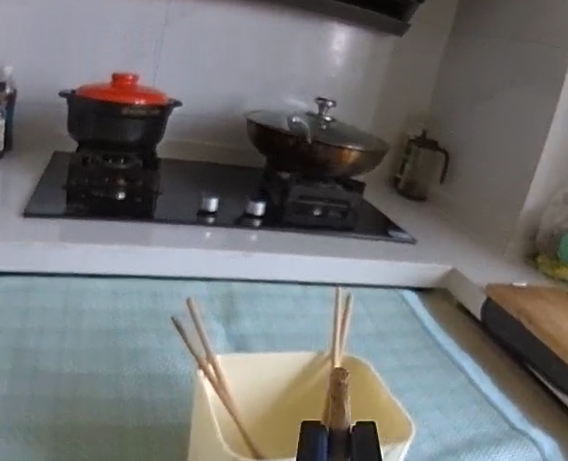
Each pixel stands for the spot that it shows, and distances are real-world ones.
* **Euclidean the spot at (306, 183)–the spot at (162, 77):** 47.3cm
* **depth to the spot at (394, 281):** 90.6cm
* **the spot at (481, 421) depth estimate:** 59.4cm
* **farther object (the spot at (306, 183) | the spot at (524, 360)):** the spot at (306, 183)
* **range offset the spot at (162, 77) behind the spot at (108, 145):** 28.4cm
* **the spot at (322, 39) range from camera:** 128.2cm
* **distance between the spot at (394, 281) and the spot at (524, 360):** 27.9cm
